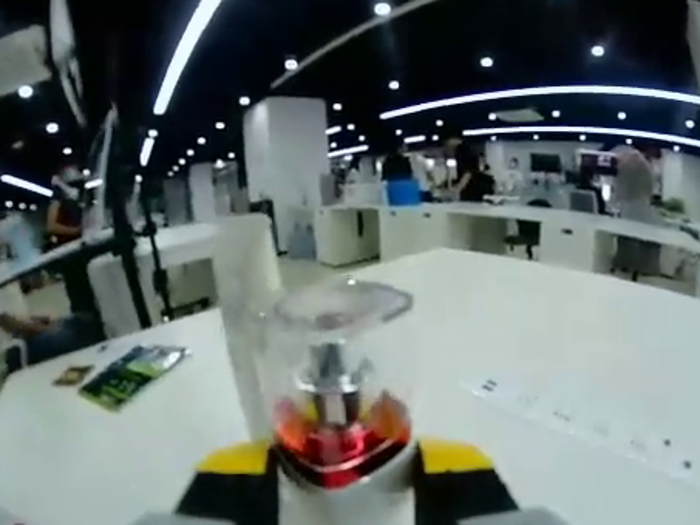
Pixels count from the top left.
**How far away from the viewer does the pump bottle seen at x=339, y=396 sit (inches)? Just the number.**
2.8

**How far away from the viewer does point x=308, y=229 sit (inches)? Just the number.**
168.5

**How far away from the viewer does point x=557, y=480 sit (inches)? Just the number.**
6.0

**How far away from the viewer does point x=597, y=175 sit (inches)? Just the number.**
130.5

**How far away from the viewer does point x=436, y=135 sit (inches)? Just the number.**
226.2

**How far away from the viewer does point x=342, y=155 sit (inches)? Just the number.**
218.5

